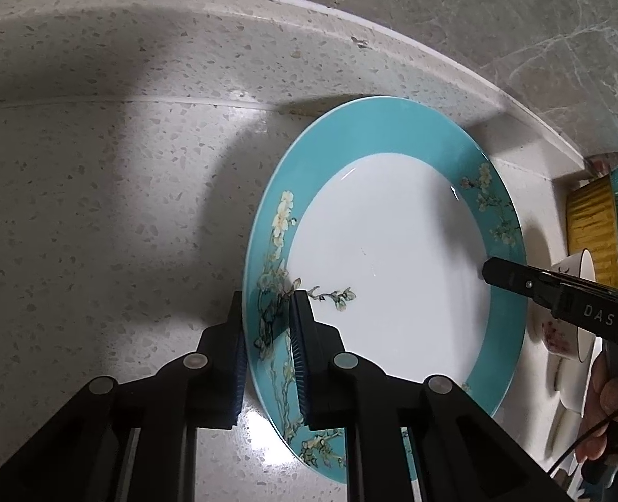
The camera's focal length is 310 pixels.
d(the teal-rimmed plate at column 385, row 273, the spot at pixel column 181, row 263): 0.111 m
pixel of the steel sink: steel sink not visible
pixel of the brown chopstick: brown chopstick not found
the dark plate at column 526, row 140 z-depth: no dark plate in view
